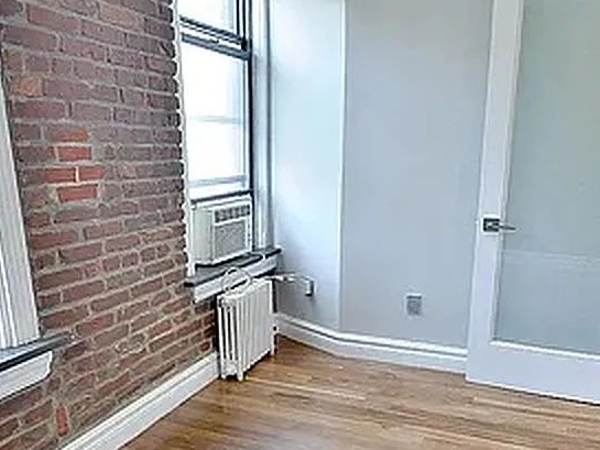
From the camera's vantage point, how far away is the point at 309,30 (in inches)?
131

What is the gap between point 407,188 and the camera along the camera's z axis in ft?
10.5

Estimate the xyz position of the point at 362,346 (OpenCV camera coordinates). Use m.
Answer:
(0.37, 0.73, 3.40)

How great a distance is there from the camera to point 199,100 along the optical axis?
10.2ft

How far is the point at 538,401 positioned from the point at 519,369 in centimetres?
19

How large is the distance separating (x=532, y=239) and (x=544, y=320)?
0.43 meters

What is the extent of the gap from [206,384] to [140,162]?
122 centimetres

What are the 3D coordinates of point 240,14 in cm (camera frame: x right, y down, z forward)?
(-33, -118, 348)

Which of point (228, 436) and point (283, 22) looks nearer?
point (228, 436)

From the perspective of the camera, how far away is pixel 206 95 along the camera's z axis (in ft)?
10.3

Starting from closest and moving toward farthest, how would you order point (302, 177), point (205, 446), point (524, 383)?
point (205, 446)
point (524, 383)
point (302, 177)

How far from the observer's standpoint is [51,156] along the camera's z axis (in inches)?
80.1

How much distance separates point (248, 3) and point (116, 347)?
2111mm

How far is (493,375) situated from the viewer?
3.01 meters

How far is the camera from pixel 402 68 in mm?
3114

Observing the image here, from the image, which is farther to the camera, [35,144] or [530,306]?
[530,306]

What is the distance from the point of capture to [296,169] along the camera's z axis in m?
3.47

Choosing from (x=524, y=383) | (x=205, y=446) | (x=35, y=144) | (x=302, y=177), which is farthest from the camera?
(x=302, y=177)

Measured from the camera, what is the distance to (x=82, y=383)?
7.28 feet

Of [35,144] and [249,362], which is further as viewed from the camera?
[249,362]

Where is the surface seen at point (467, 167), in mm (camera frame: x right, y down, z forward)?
(869, -286, 3053)

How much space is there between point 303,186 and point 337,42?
80 cm

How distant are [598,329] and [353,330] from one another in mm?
1312
